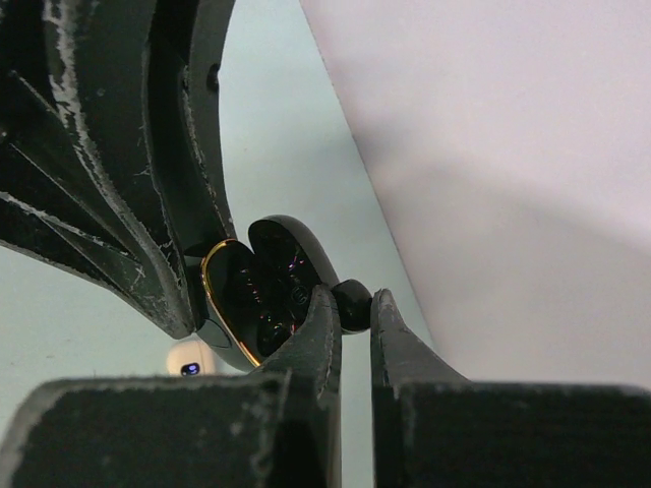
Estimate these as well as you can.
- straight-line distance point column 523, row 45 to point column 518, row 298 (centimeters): 34
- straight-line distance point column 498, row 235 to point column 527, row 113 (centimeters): 17
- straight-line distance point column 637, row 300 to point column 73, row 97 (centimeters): 61
